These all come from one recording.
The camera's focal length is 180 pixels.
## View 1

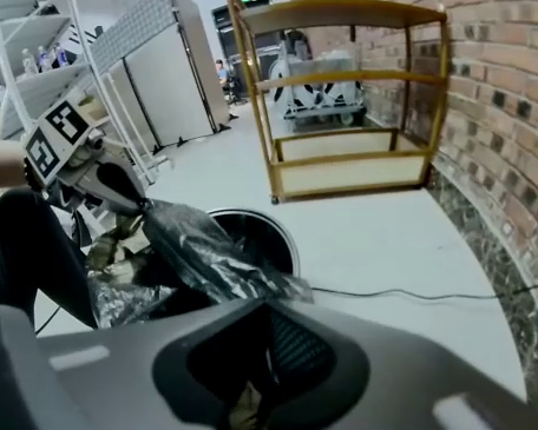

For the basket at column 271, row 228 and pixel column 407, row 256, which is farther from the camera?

pixel column 407, row 256

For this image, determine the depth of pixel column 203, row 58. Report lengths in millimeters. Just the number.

1614

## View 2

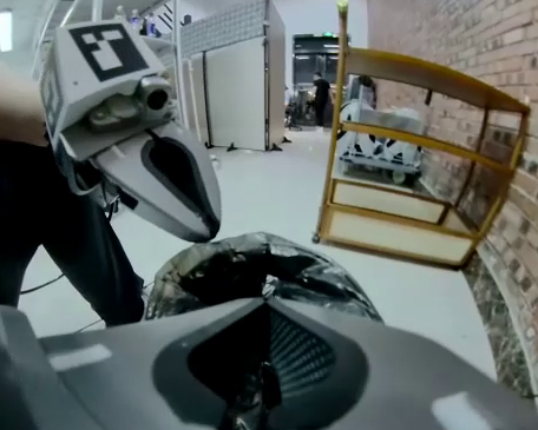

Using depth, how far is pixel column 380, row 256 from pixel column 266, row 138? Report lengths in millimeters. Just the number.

1827

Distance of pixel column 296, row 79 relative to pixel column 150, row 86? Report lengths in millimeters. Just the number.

5643

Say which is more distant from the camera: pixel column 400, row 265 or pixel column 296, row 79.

pixel column 296, row 79

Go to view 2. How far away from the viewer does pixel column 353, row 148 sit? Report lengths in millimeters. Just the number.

1229

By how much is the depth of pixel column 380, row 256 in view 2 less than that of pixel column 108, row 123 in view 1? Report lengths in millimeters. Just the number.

298

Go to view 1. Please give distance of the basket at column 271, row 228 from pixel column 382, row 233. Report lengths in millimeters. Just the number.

479

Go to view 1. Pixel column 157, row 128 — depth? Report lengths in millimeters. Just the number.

2001

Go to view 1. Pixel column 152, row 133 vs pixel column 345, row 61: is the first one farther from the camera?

Yes

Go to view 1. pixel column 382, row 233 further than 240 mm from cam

Yes

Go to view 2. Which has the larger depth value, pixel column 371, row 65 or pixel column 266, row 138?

pixel column 266, row 138

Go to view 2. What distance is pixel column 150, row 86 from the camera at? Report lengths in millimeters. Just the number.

101

